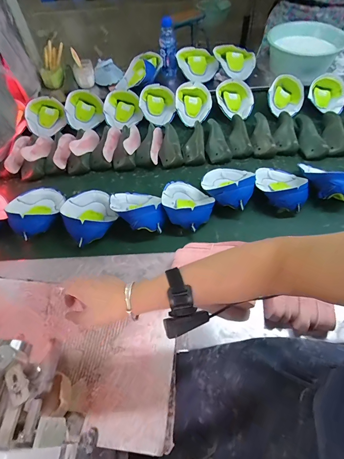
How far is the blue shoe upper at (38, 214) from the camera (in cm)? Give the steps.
Edges: (9, 224), (64, 197)
Real span ~ 18.2 cm
Span in pixels = sqrt((64 - 9)**2 + (224 - 197)**2) = 61 px
Focal length ~ 280 px
Depth = focal length * real span / span in pixels = 280 * 18.2 / 61 = 83.5 cm
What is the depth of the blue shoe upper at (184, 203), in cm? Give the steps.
Edges: (161, 196), (210, 216)
Real span ~ 15.4 cm
Span in pixels = sqrt((210 - 161)**2 + (216 - 196)**2) = 53 px
Depth = focal length * real span / span in pixels = 280 * 15.4 / 53 = 81.4 cm
